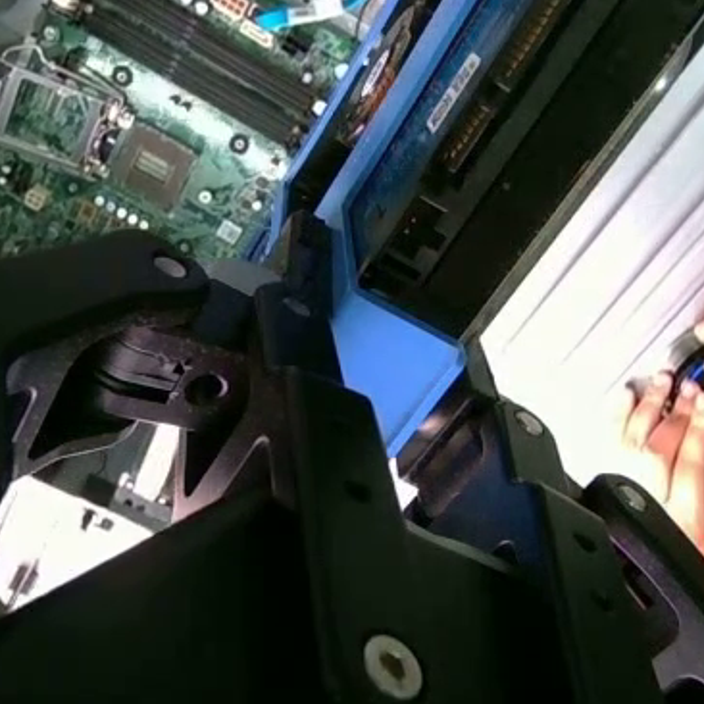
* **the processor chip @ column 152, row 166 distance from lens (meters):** 0.453
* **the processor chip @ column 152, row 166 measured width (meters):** 0.042
